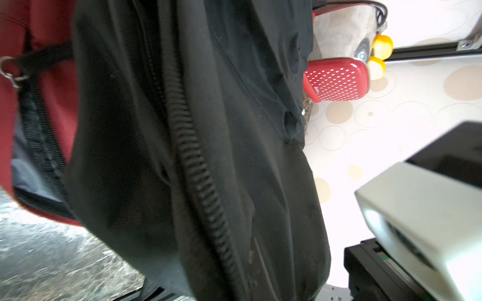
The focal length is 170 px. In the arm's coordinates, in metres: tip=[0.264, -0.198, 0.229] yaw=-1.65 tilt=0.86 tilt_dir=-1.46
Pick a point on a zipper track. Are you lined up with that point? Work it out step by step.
Zipper track: pixel (230, 258)
Spot straight below the gripper: (118, 153)
Offset right in the picture ≈ -0.025 m, after correcting for the viewing angle (in raw pixels, the point is right of the landing spot)
Offset up in the picture ≈ 0.026 m, after correcting for the viewing angle (in raw pixels, the point is below the landing spot)
Picture right, in the arm's axes = (cos(yaw), sin(yaw)) = (cos(-1.65), sin(-1.65)) = (-0.079, -0.997)
Picture up, in the arm's axes = (-sin(yaw), cos(yaw)) = (0.997, -0.079)
Move = offset right × picture right + offset up × picture up = -0.025 × (-0.079, -0.997) + 0.026 × (0.997, -0.079) = (0.028, 0.023) m
Target = tip + move = (0.264, -0.198) + (0.028, 0.023) = (0.292, -0.175) m
Distance to move = √(0.028² + 0.023²) = 0.036 m
Lined up (within 0.02 m)? 0.036 ≥ 0.02, so no
